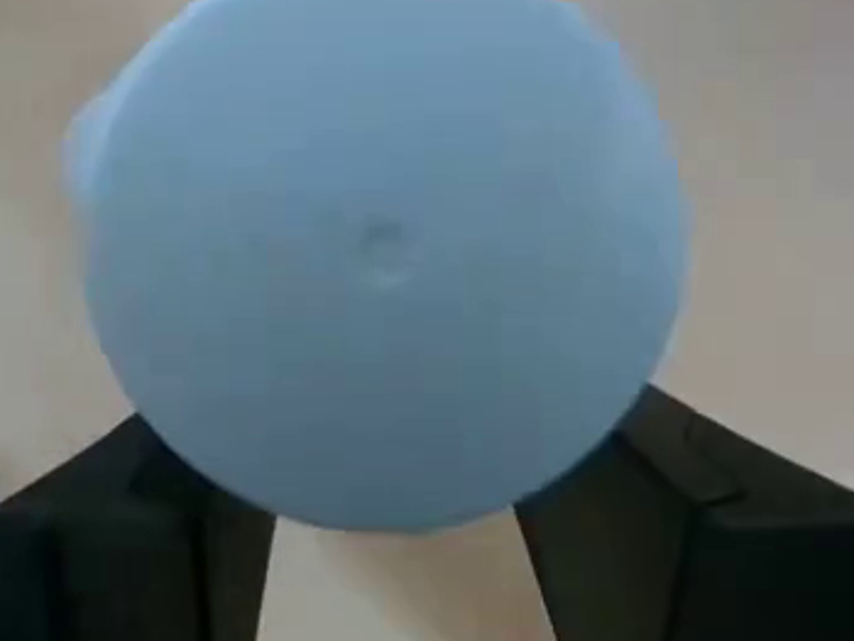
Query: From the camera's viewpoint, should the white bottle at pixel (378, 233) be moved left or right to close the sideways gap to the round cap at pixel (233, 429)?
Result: left
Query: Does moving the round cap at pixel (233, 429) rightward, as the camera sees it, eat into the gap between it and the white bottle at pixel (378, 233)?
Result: yes
